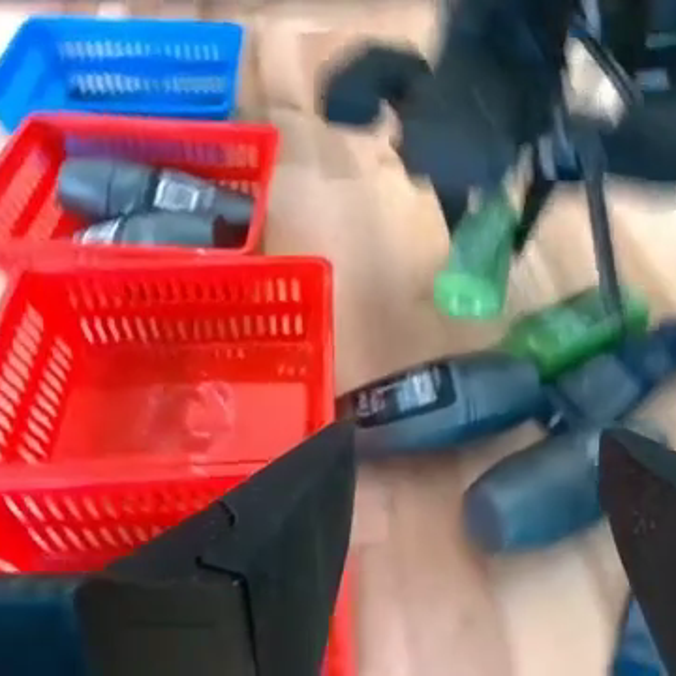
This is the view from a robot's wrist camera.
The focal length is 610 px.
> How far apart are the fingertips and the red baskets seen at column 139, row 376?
297mm
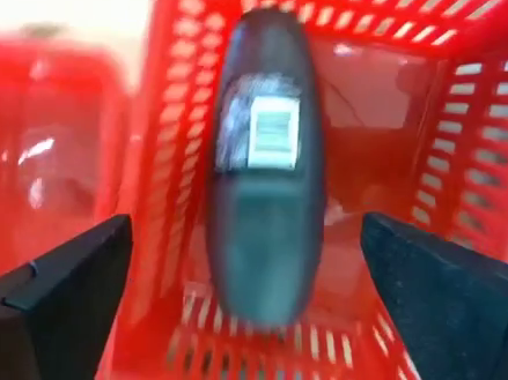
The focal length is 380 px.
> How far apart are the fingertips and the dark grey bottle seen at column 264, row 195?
22mm
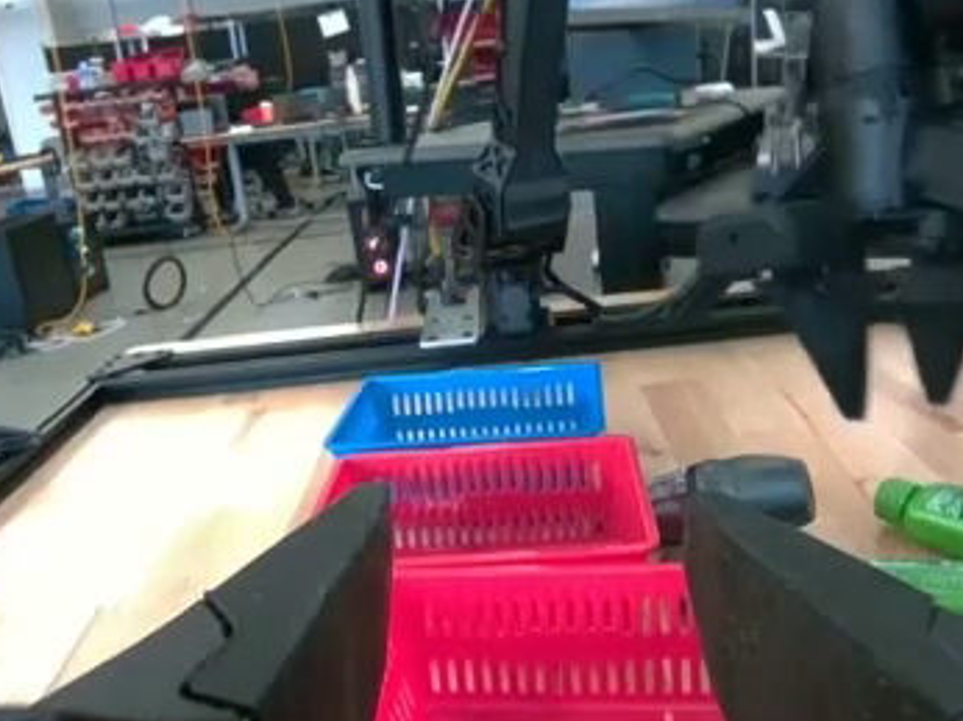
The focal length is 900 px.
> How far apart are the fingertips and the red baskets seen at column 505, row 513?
410mm
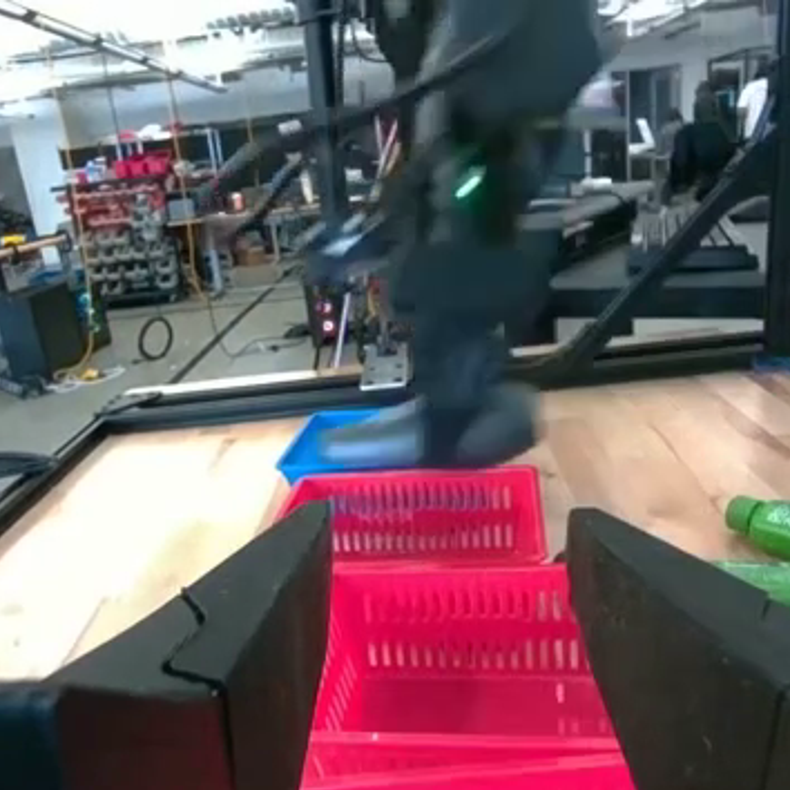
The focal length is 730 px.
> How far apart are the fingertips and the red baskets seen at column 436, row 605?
292mm
